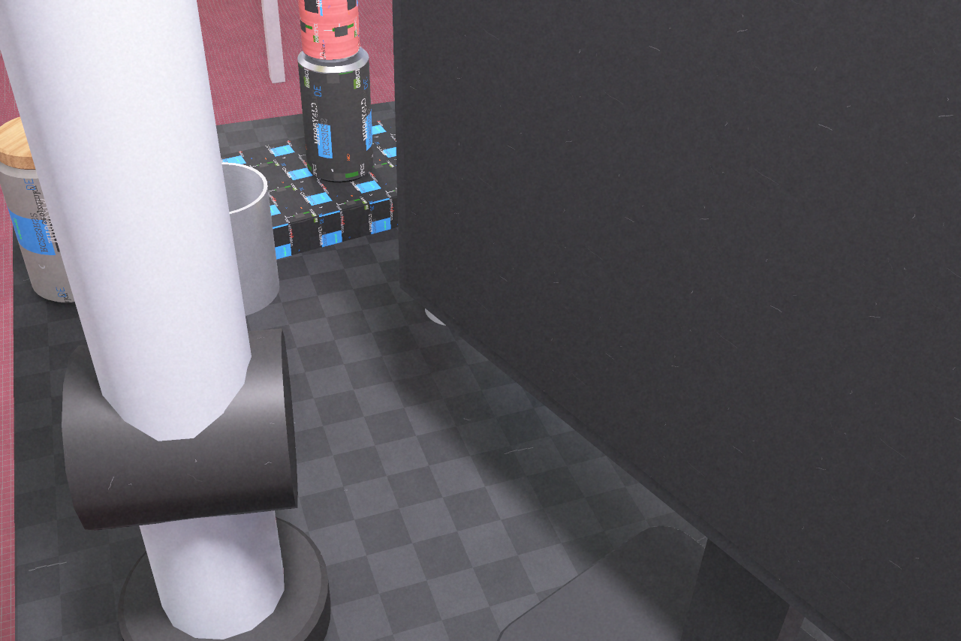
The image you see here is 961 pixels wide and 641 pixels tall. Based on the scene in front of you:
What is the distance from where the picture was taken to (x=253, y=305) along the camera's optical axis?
88.2 centimetres

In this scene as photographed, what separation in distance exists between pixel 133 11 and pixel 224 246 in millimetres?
120

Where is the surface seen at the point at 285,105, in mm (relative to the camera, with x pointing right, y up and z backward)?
(-598, 660, -3094)

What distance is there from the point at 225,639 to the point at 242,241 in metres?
0.35

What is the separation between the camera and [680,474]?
53.2 cm

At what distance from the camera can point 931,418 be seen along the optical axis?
39.3 cm

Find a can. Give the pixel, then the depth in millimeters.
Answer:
[337,117], 944 millimeters

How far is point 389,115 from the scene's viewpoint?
3.872ft

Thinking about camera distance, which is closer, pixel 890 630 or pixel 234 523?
pixel 890 630

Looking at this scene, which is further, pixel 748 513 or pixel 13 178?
pixel 13 178

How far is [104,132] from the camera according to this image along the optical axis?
37.8 cm

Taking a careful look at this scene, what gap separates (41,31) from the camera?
1.154 feet

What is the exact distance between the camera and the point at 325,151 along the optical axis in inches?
38.09

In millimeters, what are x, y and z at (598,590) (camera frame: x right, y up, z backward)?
(77, -176, -658)

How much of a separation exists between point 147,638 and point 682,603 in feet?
1.09

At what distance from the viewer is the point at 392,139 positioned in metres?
1.06

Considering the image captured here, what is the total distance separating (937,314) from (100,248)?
328 mm

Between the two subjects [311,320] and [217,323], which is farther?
[311,320]
